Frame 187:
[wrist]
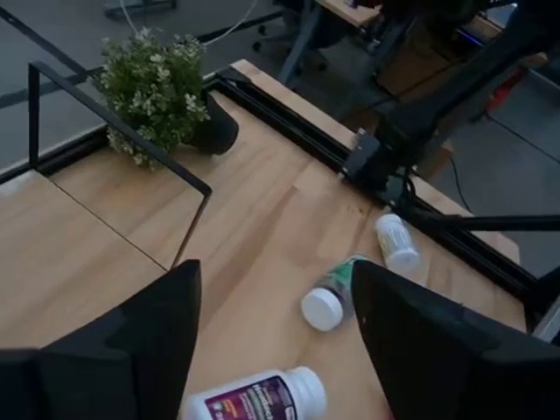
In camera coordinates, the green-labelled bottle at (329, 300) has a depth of 45.8 cm.
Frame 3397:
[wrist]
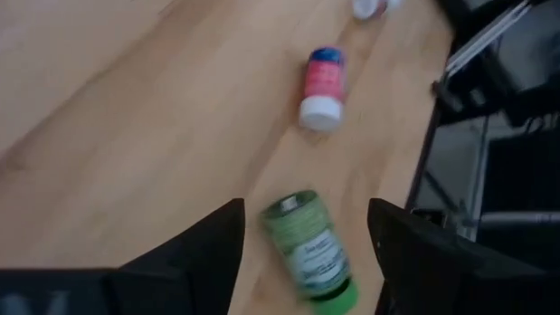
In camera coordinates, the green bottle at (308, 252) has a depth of 22.0 cm.
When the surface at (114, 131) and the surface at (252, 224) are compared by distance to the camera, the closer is the surface at (114, 131).
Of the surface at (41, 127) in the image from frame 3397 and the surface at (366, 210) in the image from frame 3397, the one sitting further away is the surface at (366, 210) in the image from frame 3397.
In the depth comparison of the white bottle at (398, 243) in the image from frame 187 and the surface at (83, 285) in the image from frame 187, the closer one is the surface at (83, 285) in the image from frame 187.
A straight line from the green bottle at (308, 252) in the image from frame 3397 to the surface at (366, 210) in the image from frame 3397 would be 13.4 cm long.
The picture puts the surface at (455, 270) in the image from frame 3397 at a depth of 6.1 cm.
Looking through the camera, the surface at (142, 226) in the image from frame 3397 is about 19.7 cm away.
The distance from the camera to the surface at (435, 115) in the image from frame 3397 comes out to 46.5 cm.
